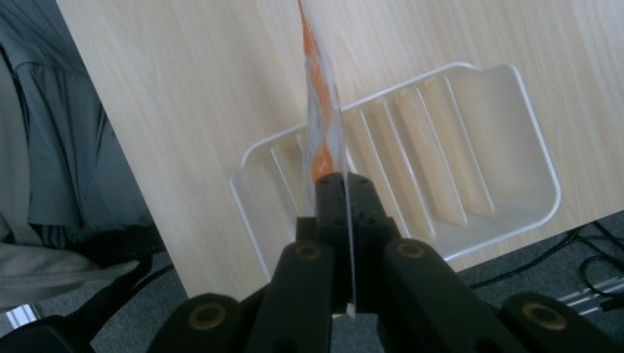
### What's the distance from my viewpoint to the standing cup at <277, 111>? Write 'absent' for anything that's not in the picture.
absent

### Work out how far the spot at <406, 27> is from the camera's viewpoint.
approx. 320 millimetres

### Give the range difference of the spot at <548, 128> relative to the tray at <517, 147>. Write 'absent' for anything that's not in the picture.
approx. 63 millimetres

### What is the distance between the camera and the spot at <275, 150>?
approx. 336 millimetres

